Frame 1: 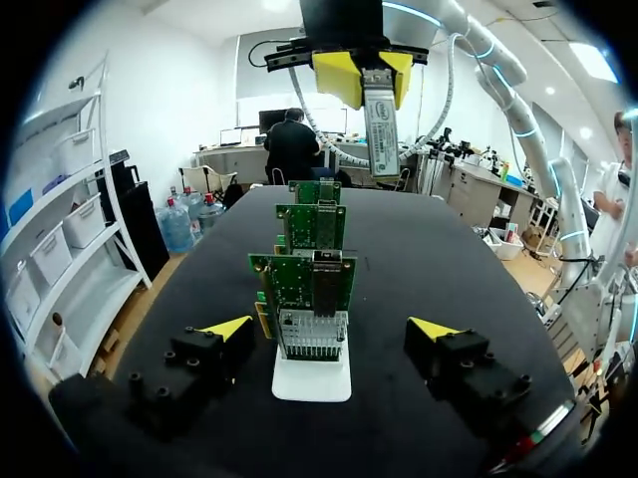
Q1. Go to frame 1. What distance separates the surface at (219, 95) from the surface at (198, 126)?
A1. Close to 0.76 m.

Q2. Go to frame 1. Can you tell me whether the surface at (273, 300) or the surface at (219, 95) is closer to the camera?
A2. The closer one is the surface at (273, 300).

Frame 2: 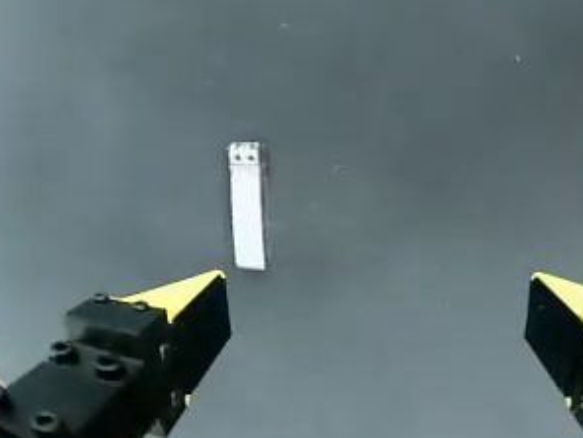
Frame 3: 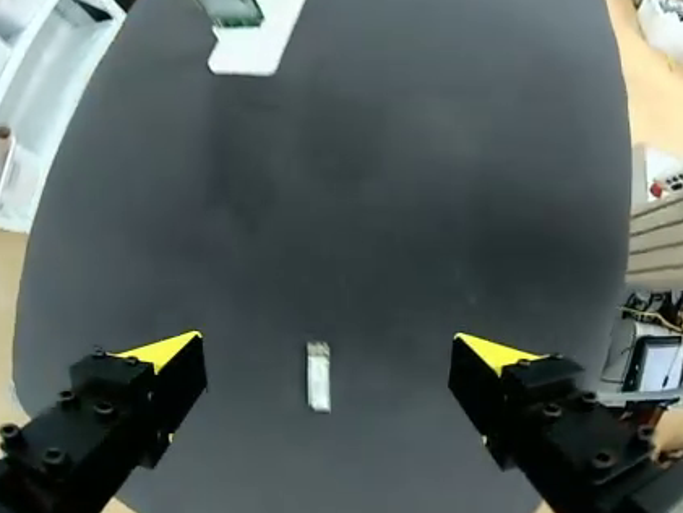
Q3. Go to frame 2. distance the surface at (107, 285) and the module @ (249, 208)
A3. My estimate is 0.11 m.

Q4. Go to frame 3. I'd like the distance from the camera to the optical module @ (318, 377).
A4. The optical module @ (318, 377) sits about 0.26 m away.

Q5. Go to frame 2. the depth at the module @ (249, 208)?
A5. Close to 0.18 m.

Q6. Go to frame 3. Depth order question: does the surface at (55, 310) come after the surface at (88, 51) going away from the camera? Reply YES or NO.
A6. NO

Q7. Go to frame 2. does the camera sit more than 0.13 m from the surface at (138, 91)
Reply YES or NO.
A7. YES

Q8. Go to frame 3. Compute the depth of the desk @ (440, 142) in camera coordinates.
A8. Its depth is about 0.27 m.

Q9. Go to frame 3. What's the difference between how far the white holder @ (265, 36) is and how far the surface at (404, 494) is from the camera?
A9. By about 0.06 m.

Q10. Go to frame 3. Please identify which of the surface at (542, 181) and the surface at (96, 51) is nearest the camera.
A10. The surface at (542, 181) is nearer the lens.

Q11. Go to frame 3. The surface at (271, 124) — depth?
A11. About 0.29 m from the camera.

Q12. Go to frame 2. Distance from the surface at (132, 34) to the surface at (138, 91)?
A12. My estimate is 0.03 m.

